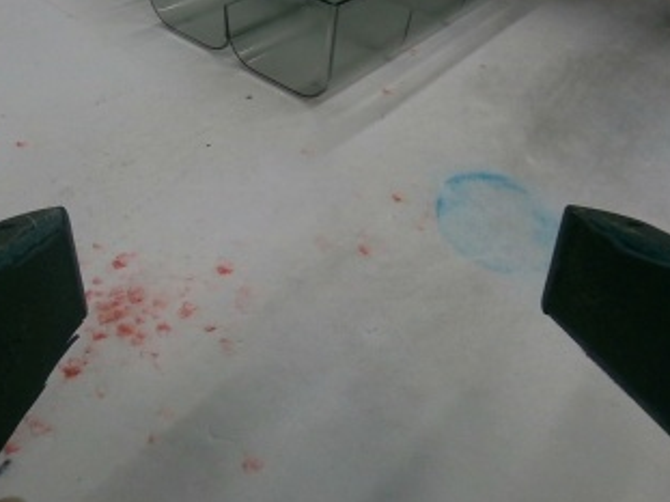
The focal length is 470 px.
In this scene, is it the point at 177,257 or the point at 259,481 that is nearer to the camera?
the point at 259,481

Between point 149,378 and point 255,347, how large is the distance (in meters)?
0.029

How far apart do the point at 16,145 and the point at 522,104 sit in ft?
0.710

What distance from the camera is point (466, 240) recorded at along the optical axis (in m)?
0.164

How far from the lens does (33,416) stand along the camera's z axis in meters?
0.107

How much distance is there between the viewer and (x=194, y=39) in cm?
23.2

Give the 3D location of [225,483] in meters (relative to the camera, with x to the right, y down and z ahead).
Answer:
(-0.025, 0.053, 0.105)

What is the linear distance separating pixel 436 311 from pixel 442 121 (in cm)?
10.0

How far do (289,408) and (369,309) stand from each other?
0.039 meters

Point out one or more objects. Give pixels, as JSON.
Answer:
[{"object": "faint blue ring", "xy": [492, 220]}]

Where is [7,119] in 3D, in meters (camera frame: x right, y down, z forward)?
(-0.132, -0.053, 0.176)

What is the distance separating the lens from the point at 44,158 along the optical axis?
0.164m

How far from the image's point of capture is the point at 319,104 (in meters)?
0.206

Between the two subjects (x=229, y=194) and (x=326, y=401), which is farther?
(x=229, y=194)

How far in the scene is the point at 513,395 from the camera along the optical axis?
129mm

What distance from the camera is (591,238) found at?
7.6cm

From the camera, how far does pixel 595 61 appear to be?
0.259 m

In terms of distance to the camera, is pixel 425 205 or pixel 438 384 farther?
pixel 425 205
